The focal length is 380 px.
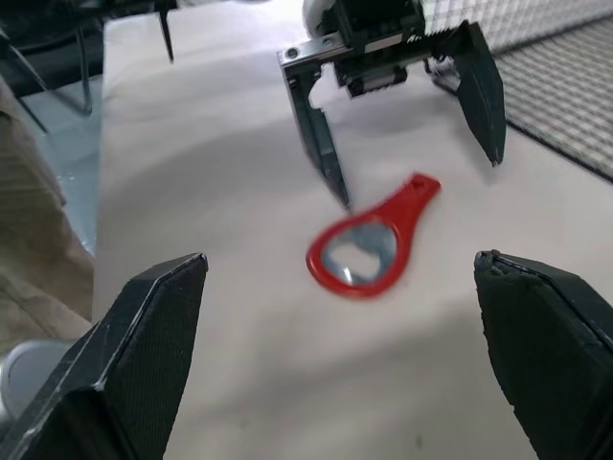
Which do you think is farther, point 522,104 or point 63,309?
point 63,309

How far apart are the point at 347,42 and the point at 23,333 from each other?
753 mm

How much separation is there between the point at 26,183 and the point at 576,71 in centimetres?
85.3

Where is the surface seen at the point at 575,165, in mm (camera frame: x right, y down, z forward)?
(156, -37, 212)

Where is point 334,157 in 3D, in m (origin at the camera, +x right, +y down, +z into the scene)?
(0.018, -0.039, 0.204)

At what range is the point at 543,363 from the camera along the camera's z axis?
0.070 m

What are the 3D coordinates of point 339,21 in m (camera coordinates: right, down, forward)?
(0.020, -0.106, 0.190)

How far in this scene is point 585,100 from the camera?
0.257m

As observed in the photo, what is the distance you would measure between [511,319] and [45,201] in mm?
876

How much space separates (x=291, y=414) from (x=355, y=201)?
0.114 meters

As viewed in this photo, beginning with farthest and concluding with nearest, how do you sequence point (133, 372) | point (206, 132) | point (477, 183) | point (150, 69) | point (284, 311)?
1. point (150, 69)
2. point (206, 132)
3. point (477, 183)
4. point (284, 311)
5. point (133, 372)

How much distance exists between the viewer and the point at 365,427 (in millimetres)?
125

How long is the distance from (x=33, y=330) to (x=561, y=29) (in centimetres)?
87.0

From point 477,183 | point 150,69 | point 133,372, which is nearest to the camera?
point 133,372

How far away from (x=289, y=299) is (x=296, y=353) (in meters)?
0.026

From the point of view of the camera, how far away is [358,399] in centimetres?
13.3

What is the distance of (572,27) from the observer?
322 millimetres

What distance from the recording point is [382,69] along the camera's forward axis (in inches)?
8.41

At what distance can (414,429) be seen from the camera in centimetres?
12.0

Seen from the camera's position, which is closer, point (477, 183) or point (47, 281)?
point (477, 183)

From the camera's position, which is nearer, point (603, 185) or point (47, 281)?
point (603, 185)

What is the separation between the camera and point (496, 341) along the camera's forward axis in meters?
0.087

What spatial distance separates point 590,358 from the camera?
59 mm
